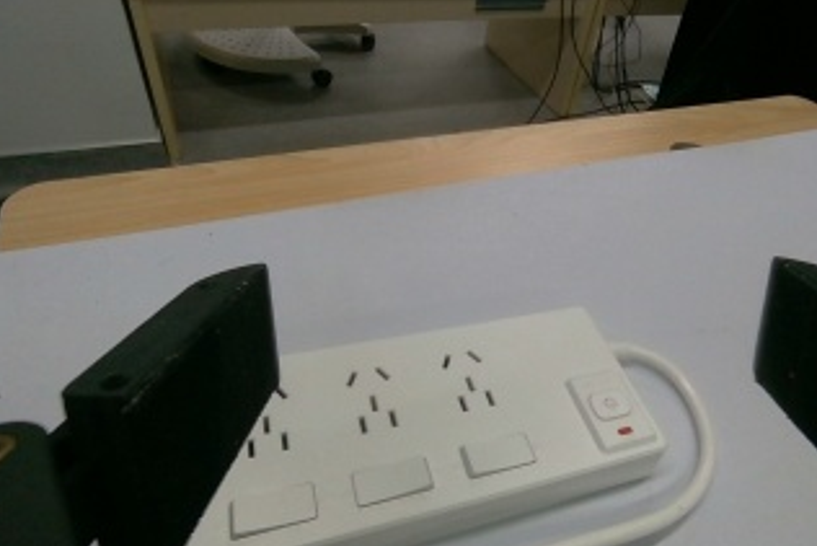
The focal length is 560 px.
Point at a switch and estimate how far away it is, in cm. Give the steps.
Position in the image: (391, 480)
Endpoints: (354, 490), (426, 471)
Span in pixels = √((426 - 354)² + (490 - 471)²) = 74 px
Actual span ≈ 2.8 cm
Depth = focal length × actual span / span in pixels = 560 × 2.8 / 74 = 21.2 cm
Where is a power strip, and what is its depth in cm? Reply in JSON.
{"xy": [433, 433], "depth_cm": 23.3}
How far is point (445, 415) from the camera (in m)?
0.24
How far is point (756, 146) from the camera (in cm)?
52.5
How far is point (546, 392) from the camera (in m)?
0.26
